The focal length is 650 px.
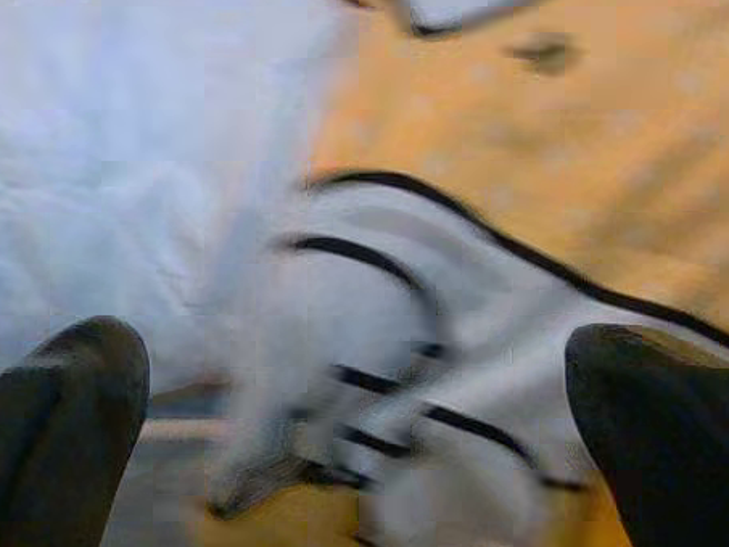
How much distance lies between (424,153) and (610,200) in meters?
0.073

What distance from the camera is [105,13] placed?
29.7cm

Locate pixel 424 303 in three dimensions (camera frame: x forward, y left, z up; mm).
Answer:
(245, -22, -12)

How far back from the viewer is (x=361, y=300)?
0.239 metres

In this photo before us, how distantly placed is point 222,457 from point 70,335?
0.169m

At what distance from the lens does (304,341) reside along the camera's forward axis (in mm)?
236

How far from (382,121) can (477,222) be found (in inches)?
2.09

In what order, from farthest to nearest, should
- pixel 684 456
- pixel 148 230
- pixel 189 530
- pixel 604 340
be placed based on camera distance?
pixel 189 530 > pixel 148 230 > pixel 604 340 > pixel 684 456

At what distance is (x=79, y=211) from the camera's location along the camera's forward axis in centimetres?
23.9

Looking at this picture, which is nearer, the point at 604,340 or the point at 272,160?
the point at 604,340

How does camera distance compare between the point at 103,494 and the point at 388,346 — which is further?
the point at 388,346

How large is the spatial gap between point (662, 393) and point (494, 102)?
0.194 metres

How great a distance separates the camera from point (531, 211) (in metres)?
0.251

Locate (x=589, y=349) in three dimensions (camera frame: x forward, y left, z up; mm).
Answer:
(100, -33, -12)

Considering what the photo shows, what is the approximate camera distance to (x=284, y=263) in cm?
23.5

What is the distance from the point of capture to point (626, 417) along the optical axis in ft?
0.294

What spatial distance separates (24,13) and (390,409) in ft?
0.798

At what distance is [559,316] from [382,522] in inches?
4.44

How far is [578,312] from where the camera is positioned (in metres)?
0.256

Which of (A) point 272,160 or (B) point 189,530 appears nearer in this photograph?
(A) point 272,160

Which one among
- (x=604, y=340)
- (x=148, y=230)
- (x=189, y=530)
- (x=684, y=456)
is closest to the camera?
(x=684, y=456)

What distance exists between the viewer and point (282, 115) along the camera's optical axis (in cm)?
26.9

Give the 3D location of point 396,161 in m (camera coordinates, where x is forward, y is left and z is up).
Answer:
(0.247, -0.012, 0.041)
